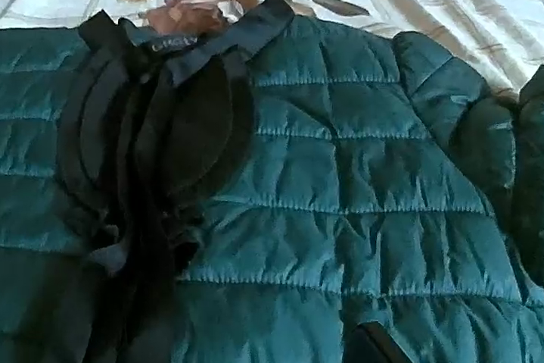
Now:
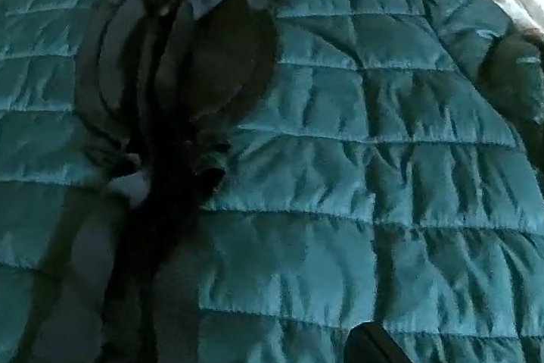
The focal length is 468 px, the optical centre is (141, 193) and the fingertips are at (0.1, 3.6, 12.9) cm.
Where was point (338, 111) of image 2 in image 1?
[311, 182]
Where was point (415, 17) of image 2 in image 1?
[390, 85]
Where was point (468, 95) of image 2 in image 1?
[439, 164]
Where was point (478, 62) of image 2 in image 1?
[450, 129]
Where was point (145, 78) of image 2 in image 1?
[125, 147]
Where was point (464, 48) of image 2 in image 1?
[437, 115]
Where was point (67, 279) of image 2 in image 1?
[47, 343]
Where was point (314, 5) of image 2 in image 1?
[291, 73]
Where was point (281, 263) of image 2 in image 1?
[251, 332]
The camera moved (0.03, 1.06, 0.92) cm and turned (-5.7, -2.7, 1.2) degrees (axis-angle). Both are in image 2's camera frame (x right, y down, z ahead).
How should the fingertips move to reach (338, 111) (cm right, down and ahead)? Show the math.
Match in image 1: (311, 182)
Lens distortion: too large to triangulate
Depth by eye ≈ 22.3 cm
Right of the camera ≈ 10.2 cm
Down from the camera ≈ -4.2 cm
Offset = (right, down, depth) - fingertips = (10.2, -4.2, 22.3) - (0.1, 3.6, 12.9) = (10.1, -7.8, 9.4) cm
Between the fingers? no
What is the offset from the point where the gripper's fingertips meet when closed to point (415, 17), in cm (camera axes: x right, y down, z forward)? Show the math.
Match in image 1: (390, 85)
Lens distortion: too large to triangulate
Depth by eye ≈ 24.5 cm
Right of the camera ≈ 17.5 cm
Down from the camera ≈ -11.2 cm
Offset = (right, down, depth) - fingertips = (17.5, -11.2, 24.5) - (0.1, 3.6, 12.9) = (17.4, -14.8, 11.6) cm
Between the fingers? no
